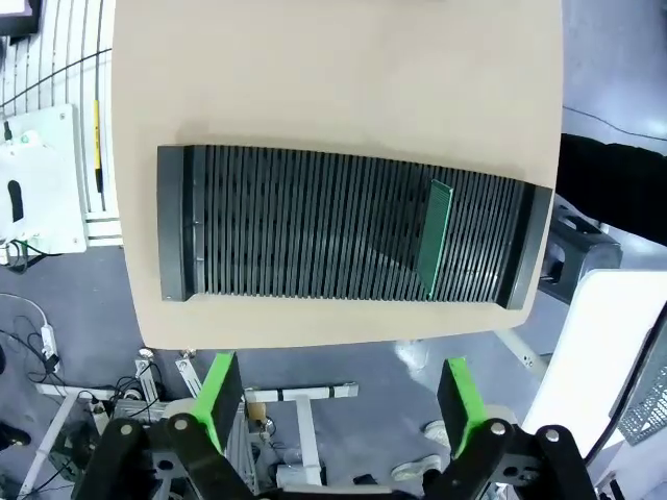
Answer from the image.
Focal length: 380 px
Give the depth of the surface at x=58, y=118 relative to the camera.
443 millimeters
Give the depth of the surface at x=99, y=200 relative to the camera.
517 millimeters
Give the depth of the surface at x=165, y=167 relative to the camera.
353 millimeters
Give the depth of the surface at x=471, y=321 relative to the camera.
539 millimeters
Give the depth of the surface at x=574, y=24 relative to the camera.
1207 millimeters
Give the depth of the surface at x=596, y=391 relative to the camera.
697 millimeters
